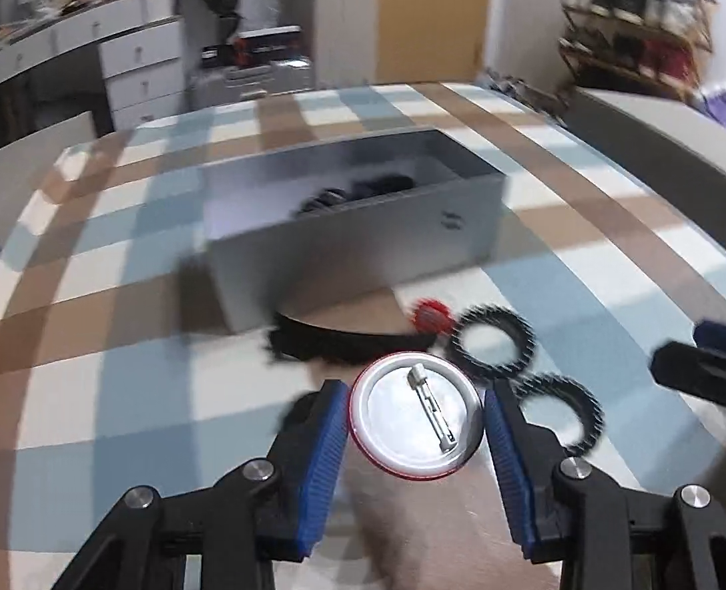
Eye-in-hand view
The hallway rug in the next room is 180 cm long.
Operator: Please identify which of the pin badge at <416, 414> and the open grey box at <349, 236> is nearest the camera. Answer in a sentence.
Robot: The pin badge is in front.
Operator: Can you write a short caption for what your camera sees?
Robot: A robot gripper holds up a pin badge over a checked tablecloth, with an open box and hair accessories nearby.
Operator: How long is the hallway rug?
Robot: 180 cm
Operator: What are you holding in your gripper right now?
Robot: A round pin badge
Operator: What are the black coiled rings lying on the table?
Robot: Spiral hair ties
